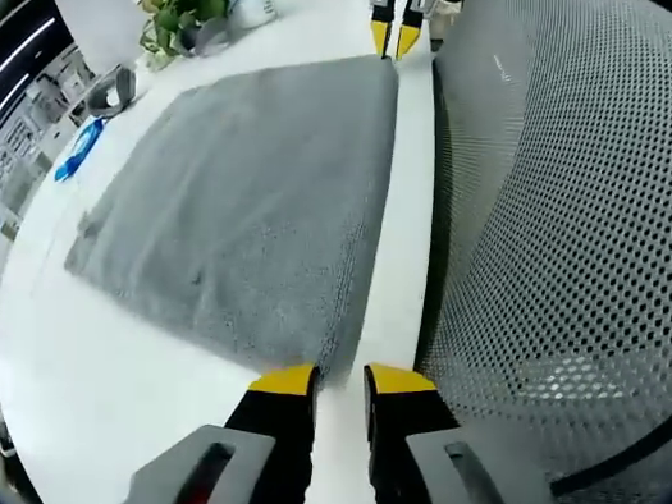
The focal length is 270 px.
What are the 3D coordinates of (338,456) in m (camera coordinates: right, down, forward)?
(0.000, 0.111, 0.116)

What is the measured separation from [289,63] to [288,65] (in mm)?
13

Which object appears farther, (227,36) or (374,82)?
(227,36)

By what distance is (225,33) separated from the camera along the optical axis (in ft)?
1.47

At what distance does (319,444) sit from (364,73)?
35.1 centimetres

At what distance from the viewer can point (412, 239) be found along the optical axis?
165mm

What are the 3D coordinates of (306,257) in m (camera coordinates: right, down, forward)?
(-0.019, 0.004, 0.171)

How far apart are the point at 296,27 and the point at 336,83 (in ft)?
1.13

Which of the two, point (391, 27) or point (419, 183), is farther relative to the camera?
point (391, 27)

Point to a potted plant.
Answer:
(195, 1)

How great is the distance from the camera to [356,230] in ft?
0.57

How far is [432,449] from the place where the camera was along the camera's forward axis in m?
0.05

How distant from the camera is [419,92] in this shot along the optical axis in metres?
0.24

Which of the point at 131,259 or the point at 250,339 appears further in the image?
the point at 131,259

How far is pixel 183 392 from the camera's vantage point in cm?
14.4

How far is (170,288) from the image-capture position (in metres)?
0.18

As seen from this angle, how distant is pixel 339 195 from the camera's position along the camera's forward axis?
0.19m

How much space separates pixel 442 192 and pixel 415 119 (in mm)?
79
